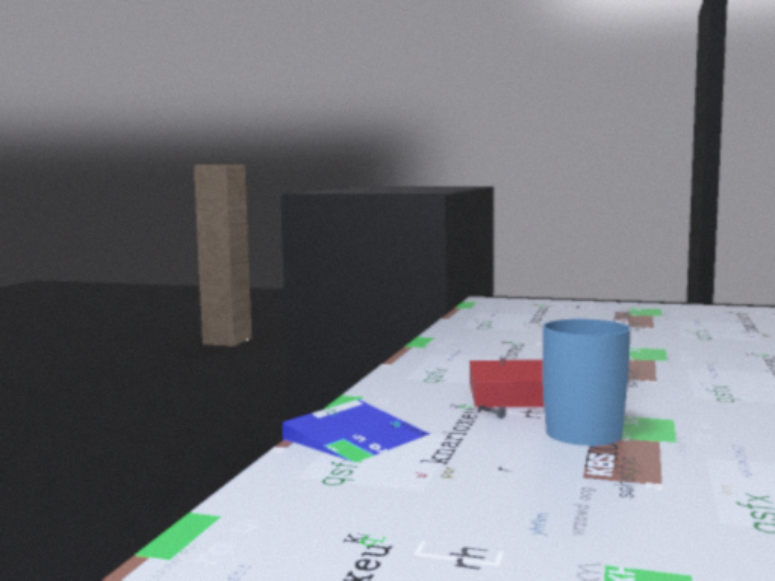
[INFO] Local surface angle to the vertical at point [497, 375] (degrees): 88
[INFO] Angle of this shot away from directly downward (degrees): 81
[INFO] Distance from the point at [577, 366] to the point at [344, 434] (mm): 215
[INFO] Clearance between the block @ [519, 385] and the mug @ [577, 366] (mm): 15
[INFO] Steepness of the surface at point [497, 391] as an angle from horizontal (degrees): 90
